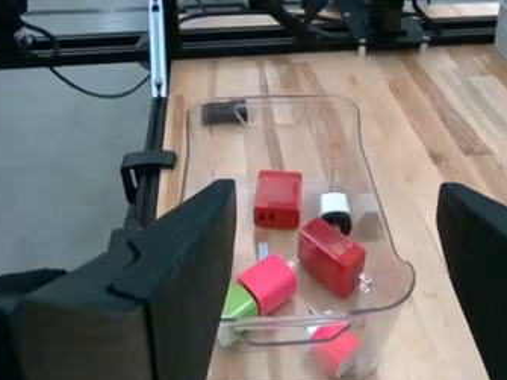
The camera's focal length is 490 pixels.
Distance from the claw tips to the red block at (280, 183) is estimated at 40.5cm.
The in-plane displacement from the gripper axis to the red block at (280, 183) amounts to 2.2cm left and 18.7cm down.
